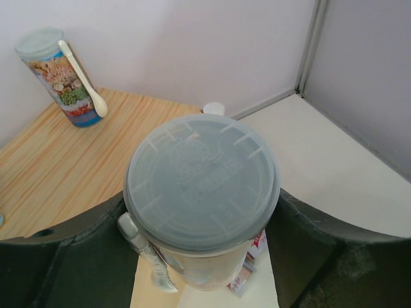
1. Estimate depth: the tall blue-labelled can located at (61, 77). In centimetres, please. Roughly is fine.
34 centimetres
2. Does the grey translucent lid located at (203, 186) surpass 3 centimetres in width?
yes
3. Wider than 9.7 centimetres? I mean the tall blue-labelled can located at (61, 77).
no
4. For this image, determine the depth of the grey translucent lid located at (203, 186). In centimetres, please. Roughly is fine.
10 centimetres
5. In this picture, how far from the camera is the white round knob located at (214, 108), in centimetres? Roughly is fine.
41 centimetres
